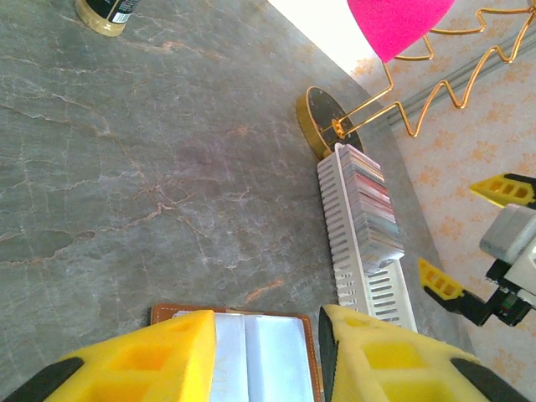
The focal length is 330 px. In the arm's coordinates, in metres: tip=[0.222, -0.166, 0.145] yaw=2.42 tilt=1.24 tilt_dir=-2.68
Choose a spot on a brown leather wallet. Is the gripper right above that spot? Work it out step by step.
Brown leather wallet: pixel (162, 311)
Spot straight below the gripper: (82, 372)
Gap right in the image ≈ 0.036 m
Gap up in the image ≈ 0.038 m
Image right, in the arm's axes = (cos(yaw), sin(yaw)) = (cos(2.42), sin(2.42)) = (-0.751, 0.661)
Image up, in the arm's axes = (-sin(yaw), cos(yaw)) = (-0.661, -0.751)
Move = gap right × image right + gap up × image up = 0.036 × (-0.751, 0.661) + 0.038 × (-0.661, -0.751) = (-0.052, -0.005) m
Goal = tip + move = (0.222, -0.166) + (-0.052, -0.005) = (0.170, -0.171) m
Distance to move = √((-0.052)² + (-0.005)²) = 0.052 m
Lined up (within 0.02 m)? 0.052 ≥ 0.02, so no
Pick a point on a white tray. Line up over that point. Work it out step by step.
White tray: pixel (378, 295)
Spot straight below the gripper: (82, 372)
Gap right in the image ≈ 0.325 m
Gap up in the image ≈ 0.120 m
Image right, in the arm's axes = (cos(yaw), sin(yaw)) = (cos(2.42), sin(2.42)) = (-0.751, 0.661)
Image up, in the arm's axes = (-sin(yaw), cos(yaw)) = (-0.661, -0.751)
Move = gap right × image right + gap up × image up = 0.325 × (-0.751, 0.661) + 0.120 × (-0.661, -0.751) = (-0.323, 0.125) m
Goal = tip + move = (0.222, -0.166) + (-0.323, 0.125) = (-0.101, -0.041) m
Distance to move = √((-0.323)² + 0.125²) = 0.346 m
Already lined up (within 0.02 m)? 0.346 ≥ 0.02, so no
